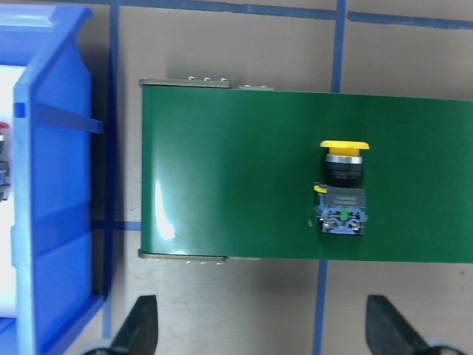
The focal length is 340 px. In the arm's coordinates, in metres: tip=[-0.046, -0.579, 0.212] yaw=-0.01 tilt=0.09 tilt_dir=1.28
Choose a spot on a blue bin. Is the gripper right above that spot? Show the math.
Blue bin: pixel (56, 302)
Going straight down, the gripper lands at: (249, 238)
Offset right in the picture ~ -0.170 m
Offset up in the picture ~ -0.050 m
Picture right, in the arm's axes = (cos(yaw), sin(yaw)) = (cos(-0.01), sin(-0.01)) = (1.000, -0.010)
Picture up, in the arm's axes = (-sin(yaw), cos(yaw)) = (0.010, 1.000)
Move = offset right * picture right + offset up * picture up = -0.170 * (1.000, -0.010) + (-0.050) * (0.010, 1.000) = (-0.171, -0.048) m
Target = tip + move = (-0.046, -0.579) + (-0.171, -0.048) = (-0.217, -0.627) m
Length of the move = sqrt((-0.171)**2 + (-0.048)**2) = 0.178 m
Lined up (within 0.02 m)? 0.178 >= 0.02, so no
